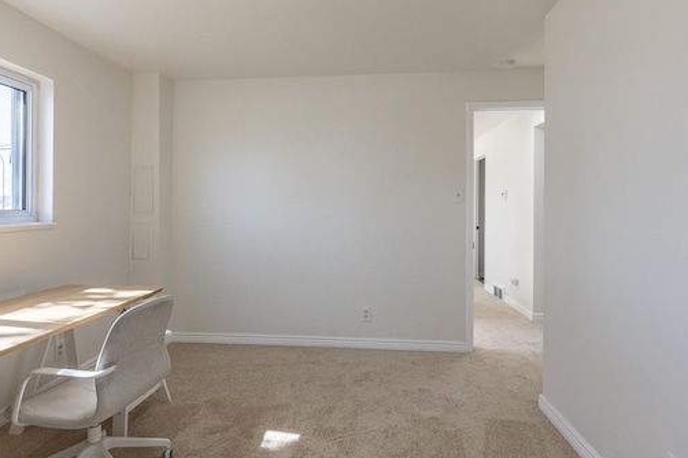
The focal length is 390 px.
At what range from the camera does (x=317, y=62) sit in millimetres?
3205

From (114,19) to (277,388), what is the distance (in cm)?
267

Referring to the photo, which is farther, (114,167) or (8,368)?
(114,167)

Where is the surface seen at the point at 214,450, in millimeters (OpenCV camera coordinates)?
(-677, 1149, 2083)

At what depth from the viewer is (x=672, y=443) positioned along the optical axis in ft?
4.91

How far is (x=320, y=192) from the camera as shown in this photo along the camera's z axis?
11.9ft

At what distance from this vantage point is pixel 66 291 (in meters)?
2.48

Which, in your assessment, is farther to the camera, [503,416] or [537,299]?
[537,299]

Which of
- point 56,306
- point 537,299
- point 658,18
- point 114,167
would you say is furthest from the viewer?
point 537,299

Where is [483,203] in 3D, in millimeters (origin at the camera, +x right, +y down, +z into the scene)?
(2482, -465, 7124)

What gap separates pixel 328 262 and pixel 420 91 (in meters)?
1.76

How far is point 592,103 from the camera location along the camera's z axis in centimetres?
194

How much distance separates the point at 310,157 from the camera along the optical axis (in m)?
3.62

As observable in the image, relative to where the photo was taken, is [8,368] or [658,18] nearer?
[658,18]

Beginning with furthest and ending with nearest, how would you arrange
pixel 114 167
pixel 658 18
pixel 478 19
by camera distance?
pixel 114 167, pixel 478 19, pixel 658 18

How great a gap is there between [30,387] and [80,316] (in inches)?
37.6

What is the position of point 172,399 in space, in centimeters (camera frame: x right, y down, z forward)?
(-113, 112, 261)

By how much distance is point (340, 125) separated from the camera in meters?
3.59

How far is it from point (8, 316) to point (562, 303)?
9.46 ft

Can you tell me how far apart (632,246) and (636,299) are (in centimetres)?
22

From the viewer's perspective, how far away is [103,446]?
1805 millimetres

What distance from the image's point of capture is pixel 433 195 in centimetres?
354

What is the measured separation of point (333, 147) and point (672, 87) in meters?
2.52
